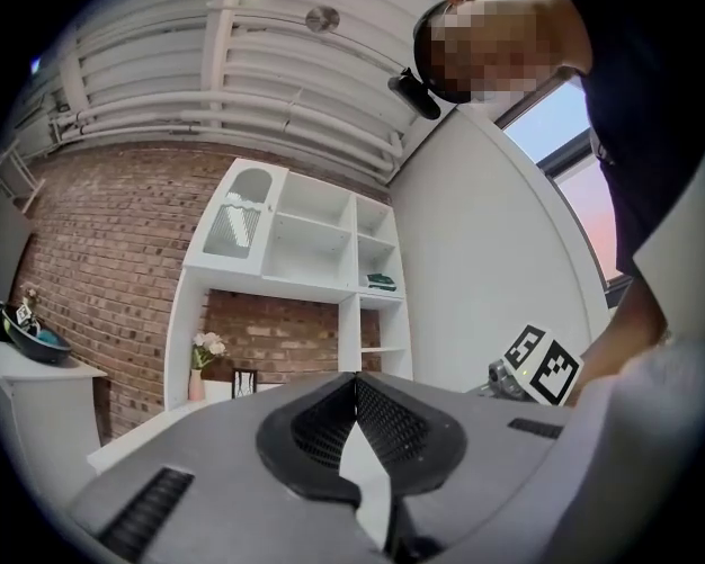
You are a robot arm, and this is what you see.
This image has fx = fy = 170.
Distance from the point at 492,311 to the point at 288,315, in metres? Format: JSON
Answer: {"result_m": 1.136}
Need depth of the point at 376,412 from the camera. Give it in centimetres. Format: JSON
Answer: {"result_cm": 7.5}
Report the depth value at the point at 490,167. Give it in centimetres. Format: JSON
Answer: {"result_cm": 81.2}
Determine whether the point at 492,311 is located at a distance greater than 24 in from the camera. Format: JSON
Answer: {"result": true}
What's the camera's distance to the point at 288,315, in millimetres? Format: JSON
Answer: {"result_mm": 915}
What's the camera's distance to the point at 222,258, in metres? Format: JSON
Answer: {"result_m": 0.555}
